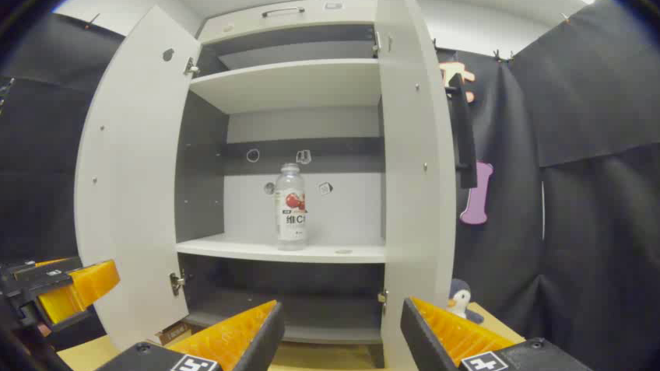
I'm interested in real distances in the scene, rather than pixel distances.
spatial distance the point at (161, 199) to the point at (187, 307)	33.4 cm
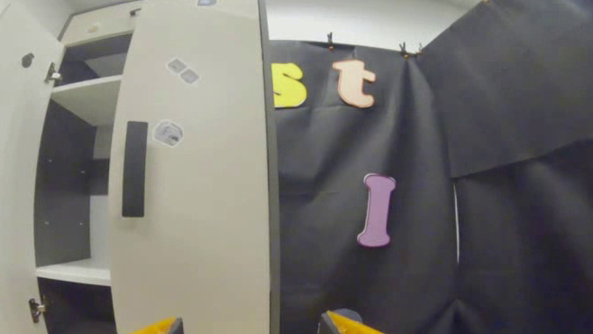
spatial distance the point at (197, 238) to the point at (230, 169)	14.0 cm
